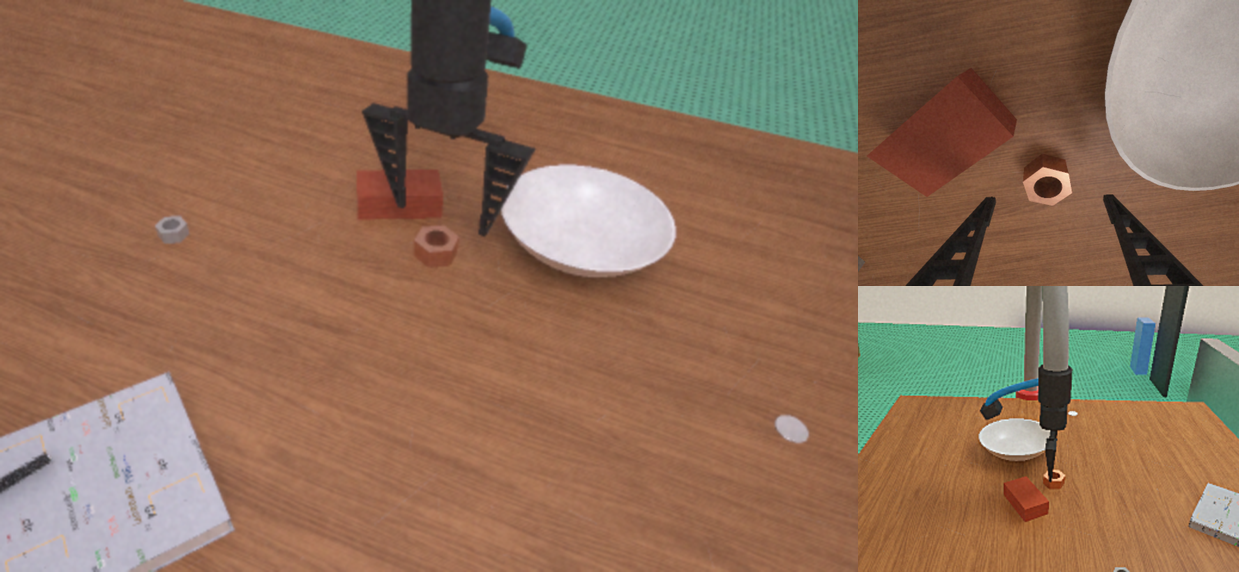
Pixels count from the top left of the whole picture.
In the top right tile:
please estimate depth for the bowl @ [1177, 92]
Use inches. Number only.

6

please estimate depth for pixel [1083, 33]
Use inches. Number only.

5

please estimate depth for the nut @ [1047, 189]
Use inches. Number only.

7

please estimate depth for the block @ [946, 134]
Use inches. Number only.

5

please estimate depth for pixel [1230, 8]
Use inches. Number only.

5

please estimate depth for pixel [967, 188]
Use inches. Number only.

8

